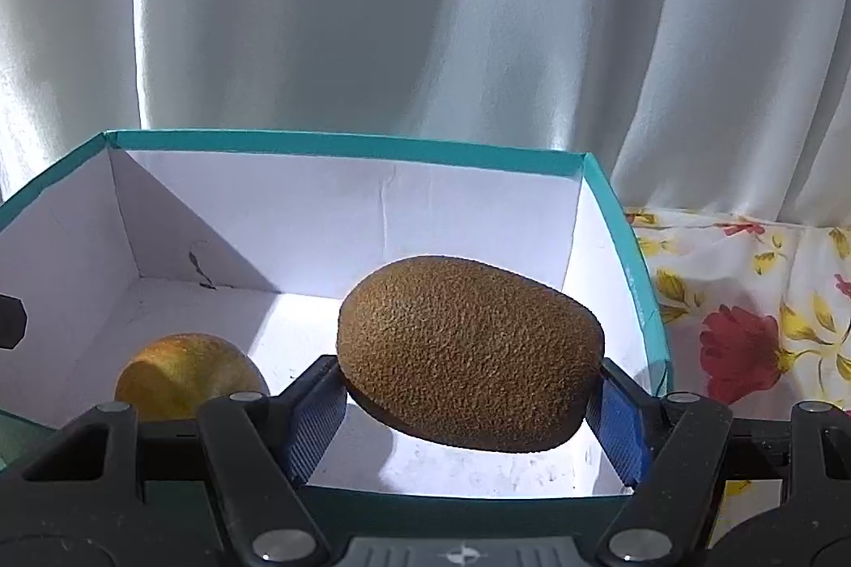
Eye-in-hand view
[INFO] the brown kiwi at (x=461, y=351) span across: 4.0 centimeters.
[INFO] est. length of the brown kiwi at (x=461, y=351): 5.7 centimeters.
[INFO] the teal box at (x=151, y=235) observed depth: 35.0 centimeters.
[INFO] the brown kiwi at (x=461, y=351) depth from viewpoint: 12.0 centimeters.
